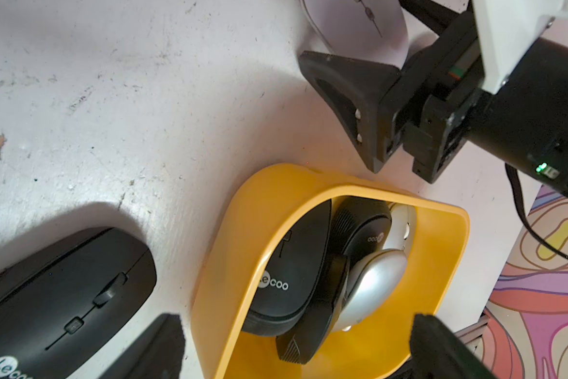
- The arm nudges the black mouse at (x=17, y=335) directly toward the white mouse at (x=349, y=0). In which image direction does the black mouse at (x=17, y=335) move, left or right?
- right
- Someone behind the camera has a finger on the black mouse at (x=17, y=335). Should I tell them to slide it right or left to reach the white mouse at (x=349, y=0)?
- right
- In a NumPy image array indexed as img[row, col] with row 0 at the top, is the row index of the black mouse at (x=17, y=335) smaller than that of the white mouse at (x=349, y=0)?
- no
